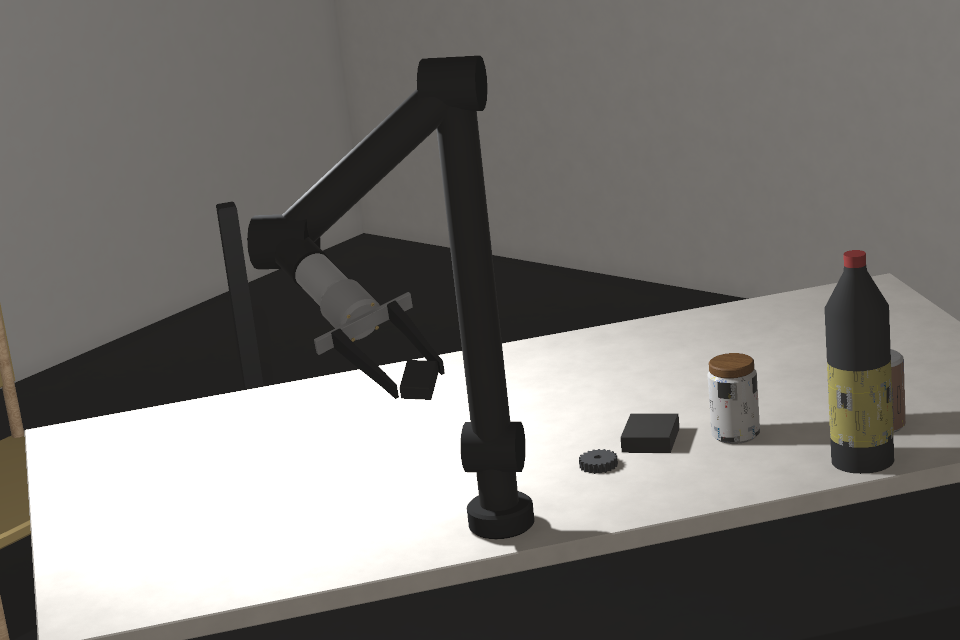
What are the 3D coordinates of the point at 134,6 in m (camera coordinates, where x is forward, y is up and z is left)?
(6.285, 0.981, 1.081)

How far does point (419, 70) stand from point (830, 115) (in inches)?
135.19

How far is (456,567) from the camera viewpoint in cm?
267.8

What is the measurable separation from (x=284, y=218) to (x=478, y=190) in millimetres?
251

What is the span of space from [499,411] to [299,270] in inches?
14.25

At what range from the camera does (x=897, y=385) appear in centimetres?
290.5

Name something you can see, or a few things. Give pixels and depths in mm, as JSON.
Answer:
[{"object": "gear", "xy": [598, 461], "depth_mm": 2907}, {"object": "box", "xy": [650, 433], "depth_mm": 2953}]

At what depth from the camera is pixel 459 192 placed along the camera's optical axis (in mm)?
2576

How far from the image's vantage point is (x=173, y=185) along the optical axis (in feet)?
21.382

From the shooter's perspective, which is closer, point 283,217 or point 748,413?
point 283,217

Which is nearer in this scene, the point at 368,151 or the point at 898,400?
the point at 368,151

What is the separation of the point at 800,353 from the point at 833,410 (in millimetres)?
455

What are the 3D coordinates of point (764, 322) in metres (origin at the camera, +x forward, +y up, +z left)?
(3.404, -0.004, -0.482)

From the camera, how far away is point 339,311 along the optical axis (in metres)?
2.433

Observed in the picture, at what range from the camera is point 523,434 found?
274.7 cm

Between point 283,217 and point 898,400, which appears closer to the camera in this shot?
point 283,217

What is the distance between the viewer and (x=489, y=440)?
270.2cm

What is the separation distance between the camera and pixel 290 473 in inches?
118.65
